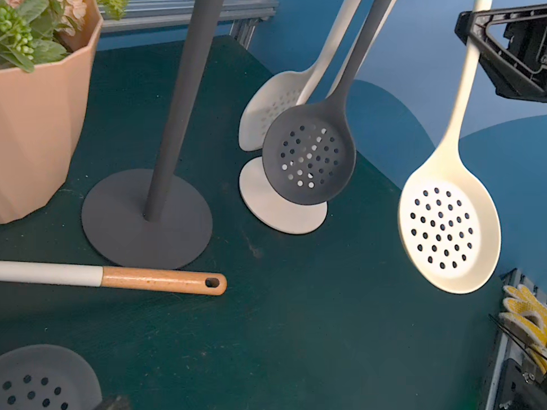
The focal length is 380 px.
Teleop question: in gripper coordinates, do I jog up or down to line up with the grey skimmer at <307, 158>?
down
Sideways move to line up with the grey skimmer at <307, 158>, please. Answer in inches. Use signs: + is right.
-0.4
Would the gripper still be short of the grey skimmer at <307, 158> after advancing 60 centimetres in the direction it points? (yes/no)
No
